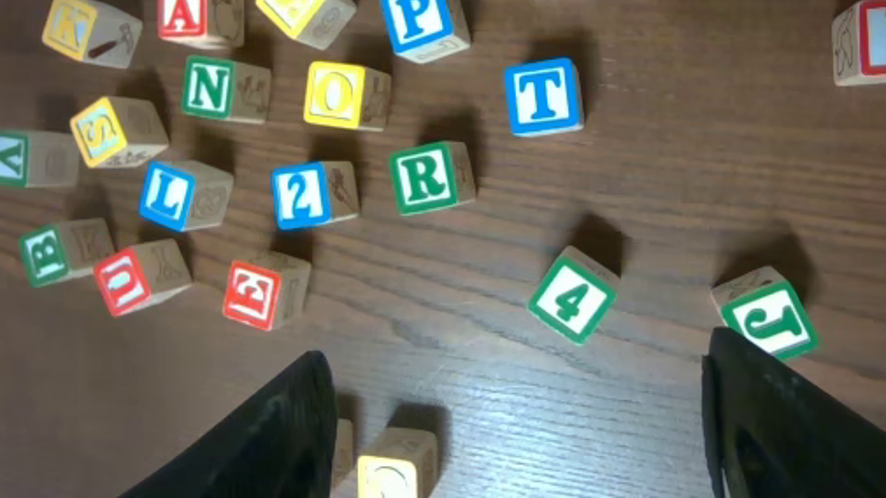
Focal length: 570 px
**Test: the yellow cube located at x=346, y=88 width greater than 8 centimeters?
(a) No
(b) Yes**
a

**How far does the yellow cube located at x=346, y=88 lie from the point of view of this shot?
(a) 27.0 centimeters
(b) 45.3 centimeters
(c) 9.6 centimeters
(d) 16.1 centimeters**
a

